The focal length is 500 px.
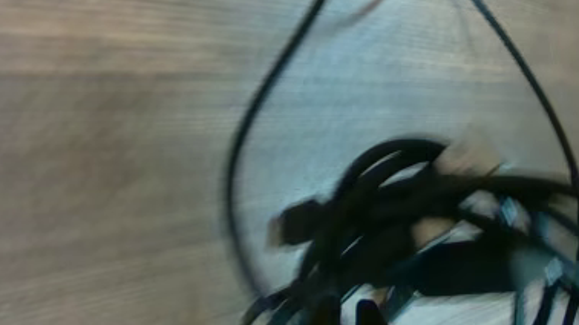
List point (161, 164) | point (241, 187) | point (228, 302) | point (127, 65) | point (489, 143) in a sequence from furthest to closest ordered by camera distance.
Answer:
point (489, 143)
point (228, 302)
point (241, 187)
point (161, 164)
point (127, 65)

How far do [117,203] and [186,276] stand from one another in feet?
0.172

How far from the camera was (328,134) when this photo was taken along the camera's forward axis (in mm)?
245

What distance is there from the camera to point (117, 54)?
0.179 meters

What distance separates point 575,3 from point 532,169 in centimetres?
12.9

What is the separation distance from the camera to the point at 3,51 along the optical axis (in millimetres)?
162

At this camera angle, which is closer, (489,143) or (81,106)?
(81,106)

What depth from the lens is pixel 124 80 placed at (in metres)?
0.184

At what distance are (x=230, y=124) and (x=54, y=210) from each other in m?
0.072

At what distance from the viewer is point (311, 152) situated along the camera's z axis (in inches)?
9.58

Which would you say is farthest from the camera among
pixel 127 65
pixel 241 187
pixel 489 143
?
pixel 489 143

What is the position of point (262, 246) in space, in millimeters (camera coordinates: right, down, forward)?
(-12, 41, 252)

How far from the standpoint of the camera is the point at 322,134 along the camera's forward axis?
242 mm

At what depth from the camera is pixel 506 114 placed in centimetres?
32.2

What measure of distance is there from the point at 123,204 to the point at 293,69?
0.088 meters

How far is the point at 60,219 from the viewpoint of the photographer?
0.193 metres

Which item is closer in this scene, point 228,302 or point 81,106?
point 81,106

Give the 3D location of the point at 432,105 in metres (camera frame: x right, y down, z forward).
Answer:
(0.082, -0.033, 0.277)

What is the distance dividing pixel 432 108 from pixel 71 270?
0.195m

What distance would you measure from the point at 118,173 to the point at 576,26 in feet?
1.024

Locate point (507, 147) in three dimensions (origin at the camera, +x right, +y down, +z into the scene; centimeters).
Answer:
(15.6, -1.0, 34.0)

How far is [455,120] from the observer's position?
0.294m

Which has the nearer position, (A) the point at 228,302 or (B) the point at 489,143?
(A) the point at 228,302
